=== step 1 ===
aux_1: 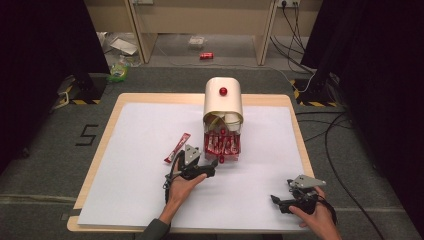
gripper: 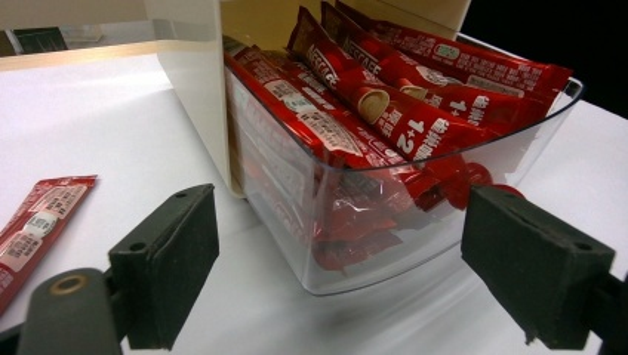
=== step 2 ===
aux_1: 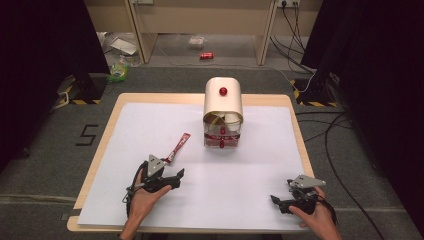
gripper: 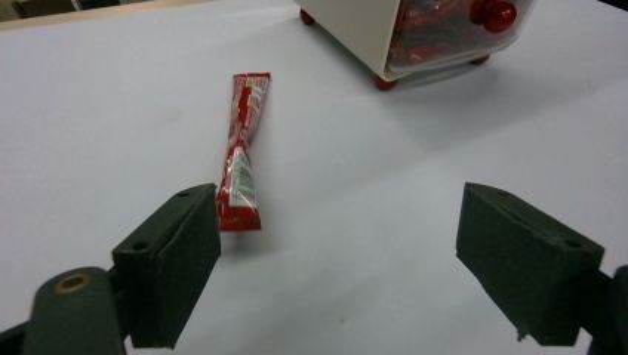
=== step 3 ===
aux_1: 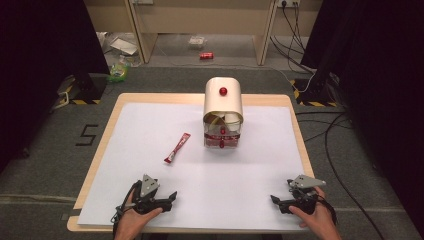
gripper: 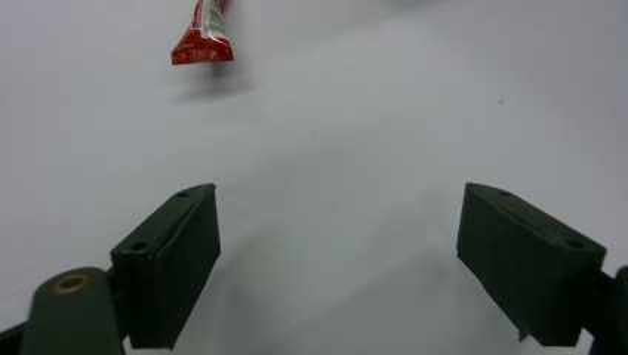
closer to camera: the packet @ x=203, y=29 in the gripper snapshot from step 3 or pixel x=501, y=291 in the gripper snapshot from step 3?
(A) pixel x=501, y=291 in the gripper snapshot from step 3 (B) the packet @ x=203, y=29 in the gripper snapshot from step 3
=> A
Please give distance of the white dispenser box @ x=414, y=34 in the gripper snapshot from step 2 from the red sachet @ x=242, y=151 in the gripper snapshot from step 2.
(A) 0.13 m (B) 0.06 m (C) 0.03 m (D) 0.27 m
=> A
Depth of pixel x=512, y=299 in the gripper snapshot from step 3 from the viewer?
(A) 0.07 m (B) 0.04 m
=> A
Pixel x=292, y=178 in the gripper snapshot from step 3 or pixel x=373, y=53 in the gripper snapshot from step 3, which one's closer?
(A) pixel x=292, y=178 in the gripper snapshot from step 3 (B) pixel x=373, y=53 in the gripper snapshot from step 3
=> A
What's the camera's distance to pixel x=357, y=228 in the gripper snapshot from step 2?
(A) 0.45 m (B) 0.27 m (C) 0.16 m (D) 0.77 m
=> C
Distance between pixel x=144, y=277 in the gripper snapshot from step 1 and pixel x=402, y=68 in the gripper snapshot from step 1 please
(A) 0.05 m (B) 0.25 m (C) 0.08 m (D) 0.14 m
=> D
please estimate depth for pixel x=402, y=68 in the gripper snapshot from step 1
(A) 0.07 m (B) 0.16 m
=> B
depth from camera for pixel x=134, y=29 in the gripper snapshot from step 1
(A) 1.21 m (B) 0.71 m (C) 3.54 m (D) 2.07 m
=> D
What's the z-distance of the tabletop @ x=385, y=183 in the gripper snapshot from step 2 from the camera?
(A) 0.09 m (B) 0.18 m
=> B
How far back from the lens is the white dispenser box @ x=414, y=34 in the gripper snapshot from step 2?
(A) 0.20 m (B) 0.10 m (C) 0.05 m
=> A
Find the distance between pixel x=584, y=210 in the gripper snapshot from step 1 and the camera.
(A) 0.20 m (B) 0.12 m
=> A
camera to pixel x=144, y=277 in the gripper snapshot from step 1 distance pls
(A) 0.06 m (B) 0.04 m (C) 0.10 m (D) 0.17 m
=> A
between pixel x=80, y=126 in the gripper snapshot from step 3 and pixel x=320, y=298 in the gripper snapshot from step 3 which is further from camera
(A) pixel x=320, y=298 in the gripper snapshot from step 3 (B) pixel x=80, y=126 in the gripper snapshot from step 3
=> B
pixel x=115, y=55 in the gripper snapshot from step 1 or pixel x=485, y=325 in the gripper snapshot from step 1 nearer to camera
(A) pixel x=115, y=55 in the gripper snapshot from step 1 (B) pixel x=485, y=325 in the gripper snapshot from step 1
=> B
